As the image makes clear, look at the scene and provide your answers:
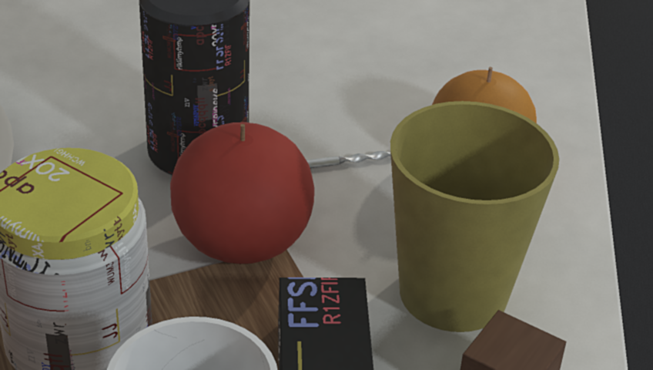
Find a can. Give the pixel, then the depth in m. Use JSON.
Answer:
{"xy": [192, 71], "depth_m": 0.754}

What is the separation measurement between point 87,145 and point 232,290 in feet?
0.559

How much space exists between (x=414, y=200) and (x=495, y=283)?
0.072 m

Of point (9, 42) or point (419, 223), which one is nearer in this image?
point (419, 223)

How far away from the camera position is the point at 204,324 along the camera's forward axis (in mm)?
570

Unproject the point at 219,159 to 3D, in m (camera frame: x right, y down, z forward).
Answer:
(-0.059, -0.014, 0.705)

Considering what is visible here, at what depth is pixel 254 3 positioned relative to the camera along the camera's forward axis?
0.984 metres

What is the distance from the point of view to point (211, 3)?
2.448ft

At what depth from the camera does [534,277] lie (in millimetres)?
754

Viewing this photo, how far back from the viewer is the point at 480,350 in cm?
65.0

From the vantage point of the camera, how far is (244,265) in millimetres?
747

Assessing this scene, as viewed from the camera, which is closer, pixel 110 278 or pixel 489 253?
pixel 110 278

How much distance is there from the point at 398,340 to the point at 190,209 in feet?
0.450

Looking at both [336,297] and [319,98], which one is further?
[319,98]

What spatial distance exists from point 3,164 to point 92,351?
0.618 ft

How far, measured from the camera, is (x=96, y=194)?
626 millimetres

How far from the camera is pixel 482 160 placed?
0.724 meters

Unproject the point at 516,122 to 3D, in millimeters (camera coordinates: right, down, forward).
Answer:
(105, -35, 702)
